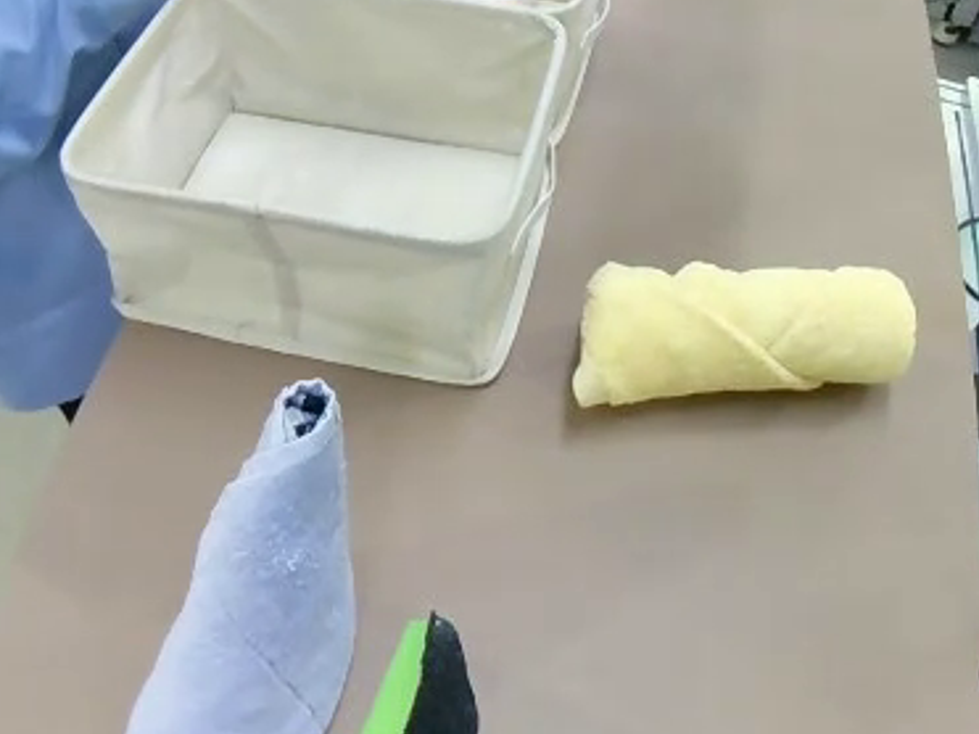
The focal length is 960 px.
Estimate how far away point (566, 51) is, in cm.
60.8
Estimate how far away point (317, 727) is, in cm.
45.4
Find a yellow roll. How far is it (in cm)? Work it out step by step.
Location: (700, 331)
Edges: (584, 335), (914, 335)
Apparent size = 914 - 584 = 330 px
True size: about 21.4 cm
Depth = focal length * true size / apparent size = 960 * 21.4 / 330 = 62.3 cm
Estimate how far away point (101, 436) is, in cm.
54.0
